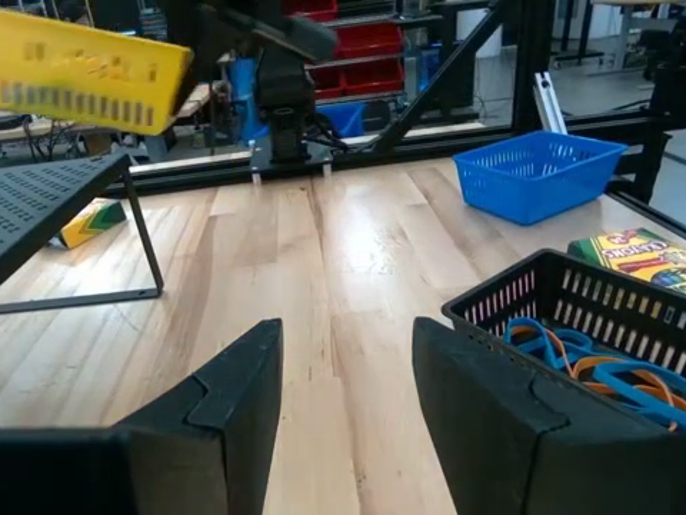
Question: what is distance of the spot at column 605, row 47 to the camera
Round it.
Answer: The spot at column 605, row 47 sits 4.6 m from the camera.

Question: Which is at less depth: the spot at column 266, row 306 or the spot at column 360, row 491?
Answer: From the camera's viewpoint, the closer of the spot at column 266, row 306 and the spot at column 360, row 491 is the spot at column 360, row 491.

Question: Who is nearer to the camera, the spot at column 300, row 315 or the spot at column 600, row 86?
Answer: Comparing how far the spot at column 300, row 315 and the spot at column 600, row 86 are from the camera, the nearer is the spot at column 300, row 315.

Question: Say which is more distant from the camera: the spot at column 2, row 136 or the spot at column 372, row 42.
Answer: Between the spot at column 2, row 136 and the spot at column 372, row 42, the more distant from the lens is the spot at column 372, row 42.

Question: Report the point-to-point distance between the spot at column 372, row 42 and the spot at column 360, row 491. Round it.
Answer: Straight-line distance, the spot at column 372, row 42 to the spot at column 360, row 491: 3.9 m.

